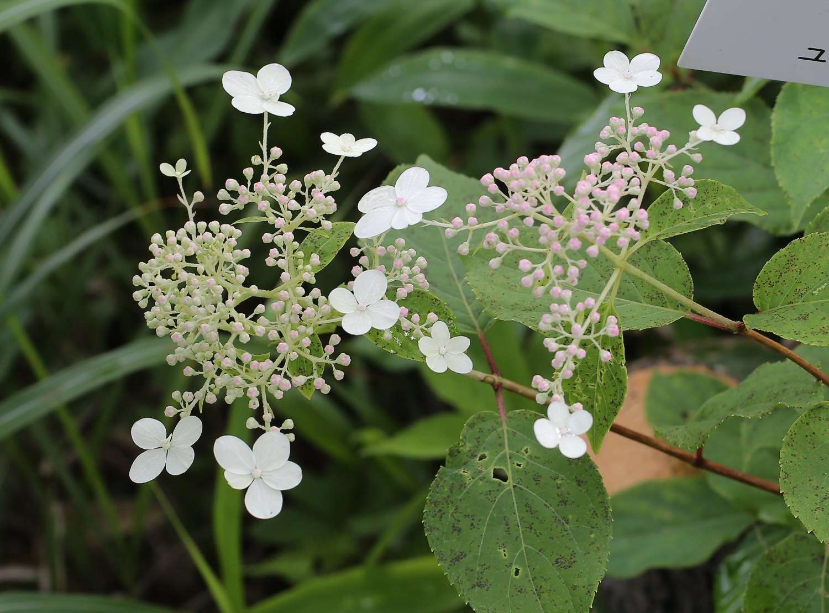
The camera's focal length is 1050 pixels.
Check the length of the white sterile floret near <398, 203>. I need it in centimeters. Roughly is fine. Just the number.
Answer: 3
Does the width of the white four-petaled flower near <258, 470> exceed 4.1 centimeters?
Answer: No
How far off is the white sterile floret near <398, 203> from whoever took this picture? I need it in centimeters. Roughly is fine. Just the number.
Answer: 31
